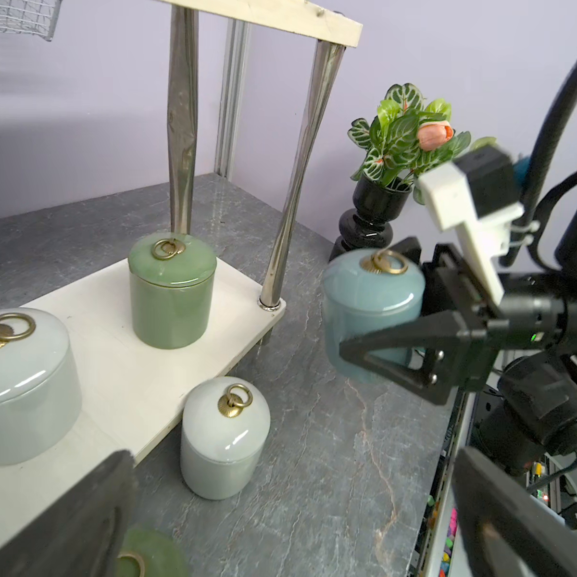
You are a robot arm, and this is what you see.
Ignoring left-right and up-down, how far ahead of the fingers along the gripper's axis is the olive green tea canister at column 171, row 261?
=> approximately 0.211 meters
Measure the gap from the fingertips to the pale blue canister at column 373, row 283.
=> approximately 0.142 meters
Align with the olive green tea canister at column 171, row 261: left or right?
=> left
